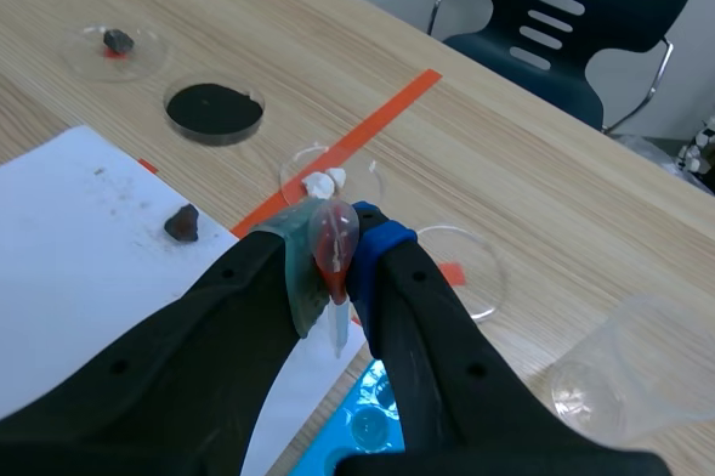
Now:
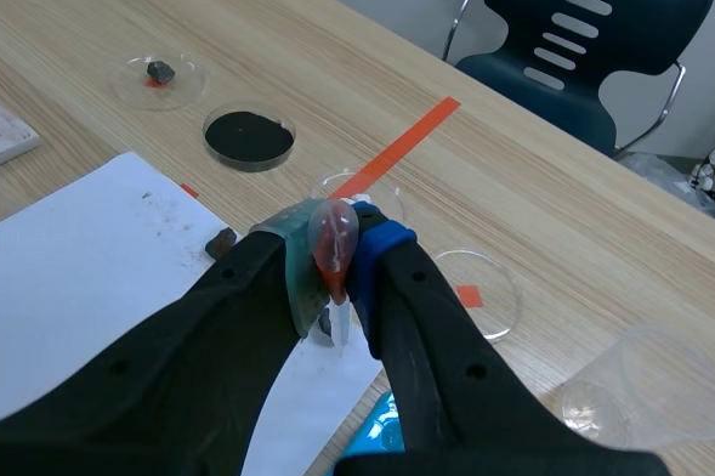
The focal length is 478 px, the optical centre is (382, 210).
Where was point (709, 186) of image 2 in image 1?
[696, 167]
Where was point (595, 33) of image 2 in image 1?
[581, 10]
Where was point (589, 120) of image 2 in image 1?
[576, 99]
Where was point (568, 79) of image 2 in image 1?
[554, 59]
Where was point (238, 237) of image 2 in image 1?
[201, 215]
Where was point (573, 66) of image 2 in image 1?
[559, 45]
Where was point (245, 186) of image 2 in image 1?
[210, 161]
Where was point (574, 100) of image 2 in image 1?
[561, 79]
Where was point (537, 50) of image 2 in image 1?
[522, 28]
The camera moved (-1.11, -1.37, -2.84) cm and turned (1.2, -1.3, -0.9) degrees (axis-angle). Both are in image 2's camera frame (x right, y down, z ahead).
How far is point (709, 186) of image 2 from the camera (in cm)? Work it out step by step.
In image 1: (696, 167)
Lens distortion: small
Without the rotation = (696, 167) rotated by (-1.2, 1.3, 0.9) degrees = (712, 182)
Shift in y = 182 - 186 = -4 px, too small to triangulate
Depth by eye: about 162.1 cm
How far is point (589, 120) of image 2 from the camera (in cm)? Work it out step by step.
In image 1: (576, 99)
Lens distortion: small
Without the rotation = (576, 99) rotated by (-1.2, 1.3, 0.9) degrees = (589, 112)
Shift in y = 112 - 120 = -8 px, too small to triangulate
Depth by eye: about 113.9 cm
